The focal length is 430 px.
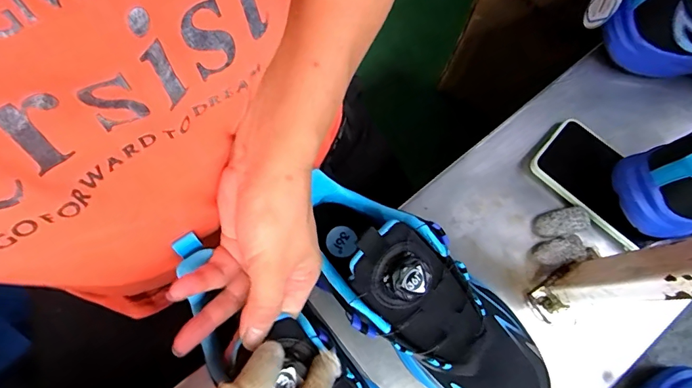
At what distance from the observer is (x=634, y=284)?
0.29 metres

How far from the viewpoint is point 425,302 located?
0.29m

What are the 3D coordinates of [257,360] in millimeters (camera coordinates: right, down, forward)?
(-51, 96, 248)

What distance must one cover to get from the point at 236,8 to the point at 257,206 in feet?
0.35

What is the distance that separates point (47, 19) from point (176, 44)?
0.04 m

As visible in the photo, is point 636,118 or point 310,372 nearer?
point 310,372

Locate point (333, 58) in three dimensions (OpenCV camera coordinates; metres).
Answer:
(-0.008, -0.080, 0.255)

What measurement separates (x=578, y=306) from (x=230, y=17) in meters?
0.38

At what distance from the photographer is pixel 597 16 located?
0.45 meters

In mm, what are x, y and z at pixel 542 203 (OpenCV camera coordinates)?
(195, 9, 428)

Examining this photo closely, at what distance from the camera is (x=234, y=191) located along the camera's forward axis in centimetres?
25.9

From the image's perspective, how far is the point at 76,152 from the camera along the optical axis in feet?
0.58

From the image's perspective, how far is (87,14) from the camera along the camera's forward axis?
13.5 centimetres

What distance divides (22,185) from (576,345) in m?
0.42

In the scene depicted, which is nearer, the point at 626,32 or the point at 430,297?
the point at 430,297

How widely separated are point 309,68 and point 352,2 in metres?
0.05

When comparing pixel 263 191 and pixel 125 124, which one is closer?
pixel 125 124

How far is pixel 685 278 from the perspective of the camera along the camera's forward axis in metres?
0.25

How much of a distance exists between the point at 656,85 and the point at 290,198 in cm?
46.6

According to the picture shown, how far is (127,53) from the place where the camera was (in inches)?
5.95

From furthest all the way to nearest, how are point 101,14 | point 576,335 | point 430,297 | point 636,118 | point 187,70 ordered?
point 636,118, point 576,335, point 430,297, point 187,70, point 101,14

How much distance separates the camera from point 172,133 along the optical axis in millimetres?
199

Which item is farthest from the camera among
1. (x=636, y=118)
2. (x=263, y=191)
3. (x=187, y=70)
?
(x=636, y=118)
